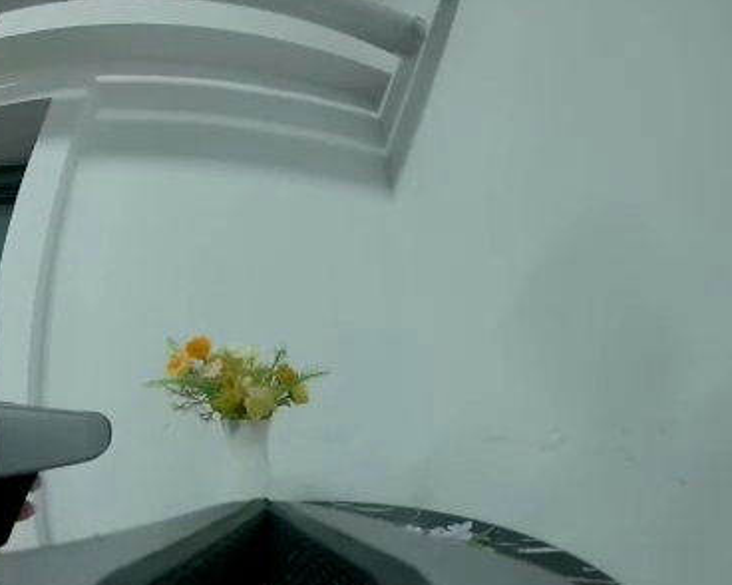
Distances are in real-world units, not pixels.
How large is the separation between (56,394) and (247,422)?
1.603 feet

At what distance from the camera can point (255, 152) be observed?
82.0 cm

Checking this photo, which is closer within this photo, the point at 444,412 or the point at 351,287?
the point at 444,412

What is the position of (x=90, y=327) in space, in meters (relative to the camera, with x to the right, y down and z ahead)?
(-0.590, 0.048, 0.476)

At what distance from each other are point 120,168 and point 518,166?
92.0 cm

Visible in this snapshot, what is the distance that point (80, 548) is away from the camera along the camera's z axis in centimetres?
3.3

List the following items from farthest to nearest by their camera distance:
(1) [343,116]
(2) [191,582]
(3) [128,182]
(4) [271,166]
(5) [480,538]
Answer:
(1) [343,116], (4) [271,166], (3) [128,182], (5) [480,538], (2) [191,582]

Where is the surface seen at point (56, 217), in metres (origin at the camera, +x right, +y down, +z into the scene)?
(-0.699, -0.227, 0.481)

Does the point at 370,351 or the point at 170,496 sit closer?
the point at 170,496

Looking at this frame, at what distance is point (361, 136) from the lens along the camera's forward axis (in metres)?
1.05

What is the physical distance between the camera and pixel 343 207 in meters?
0.90

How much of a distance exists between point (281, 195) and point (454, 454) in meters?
0.80

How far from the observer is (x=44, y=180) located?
18.32 inches

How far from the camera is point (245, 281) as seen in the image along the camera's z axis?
0.69 meters

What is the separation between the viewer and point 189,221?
66.4 centimetres

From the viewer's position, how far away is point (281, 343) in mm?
690

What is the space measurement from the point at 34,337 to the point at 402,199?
3.429 feet

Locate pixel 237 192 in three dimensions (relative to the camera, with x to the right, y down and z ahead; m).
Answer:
(-0.325, -0.280, 0.753)

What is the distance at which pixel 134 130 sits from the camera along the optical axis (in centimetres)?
65.7

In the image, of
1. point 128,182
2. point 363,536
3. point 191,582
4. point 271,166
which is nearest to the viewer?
point 191,582

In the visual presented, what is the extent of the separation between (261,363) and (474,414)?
483 mm

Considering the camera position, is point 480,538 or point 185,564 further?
point 480,538

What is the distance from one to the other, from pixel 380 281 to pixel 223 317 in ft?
1.48
